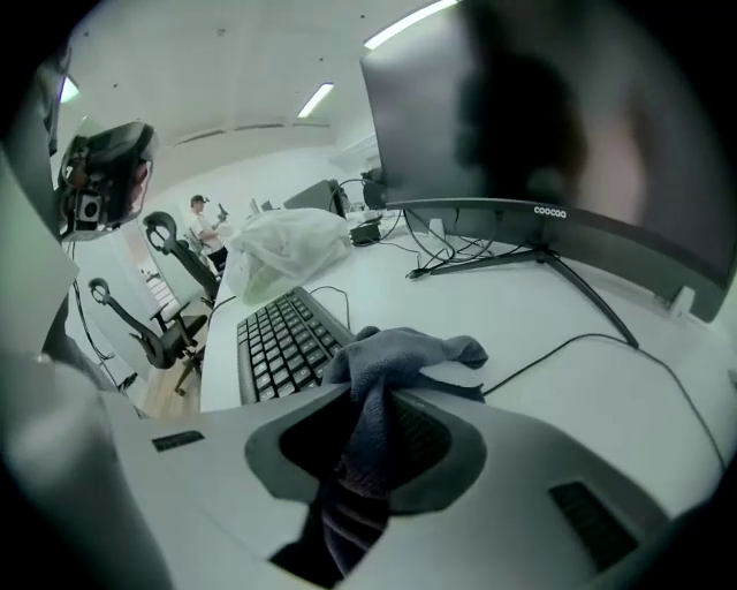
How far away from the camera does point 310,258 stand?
1.216 feet

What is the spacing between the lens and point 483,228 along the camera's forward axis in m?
0.332

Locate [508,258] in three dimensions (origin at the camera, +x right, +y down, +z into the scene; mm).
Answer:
(239, -66, 247)

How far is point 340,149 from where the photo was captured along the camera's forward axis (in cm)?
388.6

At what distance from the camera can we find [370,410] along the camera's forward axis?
0.092m

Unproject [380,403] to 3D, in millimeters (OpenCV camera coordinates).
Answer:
(7, 63, 94)

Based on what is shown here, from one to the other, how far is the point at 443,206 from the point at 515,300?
19.0cm

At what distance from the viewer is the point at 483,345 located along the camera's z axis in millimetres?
157

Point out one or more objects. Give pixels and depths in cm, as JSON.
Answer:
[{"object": "cloth", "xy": [386, 363], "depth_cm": 10.1}]

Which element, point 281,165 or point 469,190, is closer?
point 469,190

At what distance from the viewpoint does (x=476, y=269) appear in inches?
10.81

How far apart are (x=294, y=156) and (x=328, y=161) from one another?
95.7cm

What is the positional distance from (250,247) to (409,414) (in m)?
0.407

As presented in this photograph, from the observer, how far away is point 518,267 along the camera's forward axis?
0.806ft

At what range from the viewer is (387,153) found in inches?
11.55

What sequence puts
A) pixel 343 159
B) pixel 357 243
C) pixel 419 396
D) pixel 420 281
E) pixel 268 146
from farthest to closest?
1. pixel 343 159
2. pixel 268 146
3. pixel 357 243
4. pixel 420 281
5. pixel 419 396

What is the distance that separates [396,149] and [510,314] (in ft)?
1.120

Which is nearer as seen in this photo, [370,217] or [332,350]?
[332,350]
